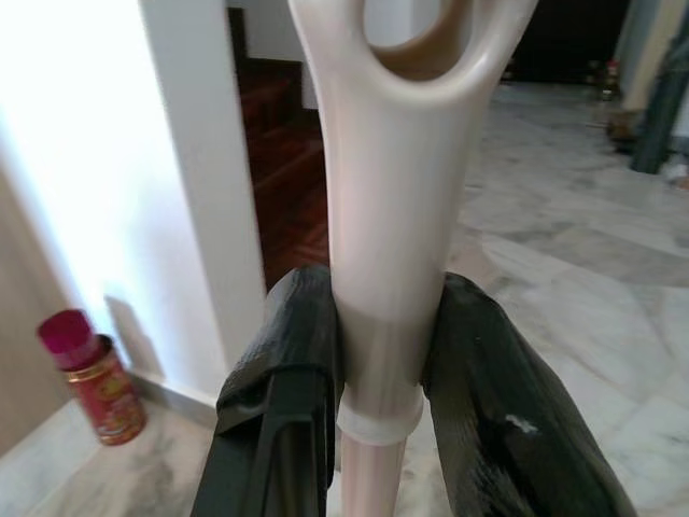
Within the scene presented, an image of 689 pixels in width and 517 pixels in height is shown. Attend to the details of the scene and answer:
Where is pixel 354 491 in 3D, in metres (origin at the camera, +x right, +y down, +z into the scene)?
(0.003, 0.067, 0.125)

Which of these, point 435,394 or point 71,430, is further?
point 71,430

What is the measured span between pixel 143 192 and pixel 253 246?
20.3 cm

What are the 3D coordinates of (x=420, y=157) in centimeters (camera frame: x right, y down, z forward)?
(1.0, -1.4, 6.1)

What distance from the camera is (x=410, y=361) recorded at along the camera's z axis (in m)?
0.086

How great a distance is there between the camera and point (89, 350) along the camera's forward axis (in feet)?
2.576

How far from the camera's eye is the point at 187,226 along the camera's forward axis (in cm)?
64.1

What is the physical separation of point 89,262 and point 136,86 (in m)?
0.406

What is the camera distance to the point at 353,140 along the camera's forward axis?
2.44 inches

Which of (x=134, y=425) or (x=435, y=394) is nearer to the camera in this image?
(x=435, y=394)

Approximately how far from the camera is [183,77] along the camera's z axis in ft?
1.831

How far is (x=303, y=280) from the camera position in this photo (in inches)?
3.33

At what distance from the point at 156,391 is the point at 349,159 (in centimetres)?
100.7

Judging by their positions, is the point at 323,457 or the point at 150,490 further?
the point at 150,490

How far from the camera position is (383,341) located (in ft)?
0.266

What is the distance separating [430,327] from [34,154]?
2.802 feet

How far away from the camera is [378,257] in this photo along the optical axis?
0.070 m

